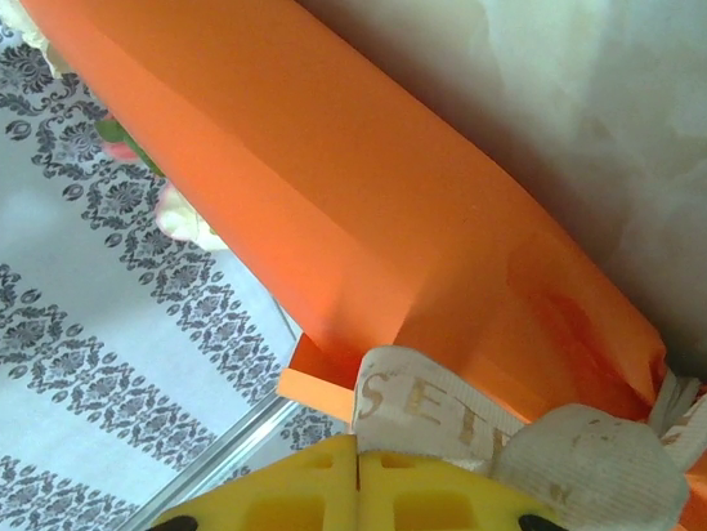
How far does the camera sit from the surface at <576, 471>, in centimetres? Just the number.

7.4

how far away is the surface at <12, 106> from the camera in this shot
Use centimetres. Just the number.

31.8

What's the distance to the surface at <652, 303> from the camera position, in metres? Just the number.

0.136

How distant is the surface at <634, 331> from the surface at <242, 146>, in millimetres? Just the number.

96

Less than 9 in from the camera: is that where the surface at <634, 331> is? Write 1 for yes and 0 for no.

1

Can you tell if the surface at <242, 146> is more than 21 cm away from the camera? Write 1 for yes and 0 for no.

0

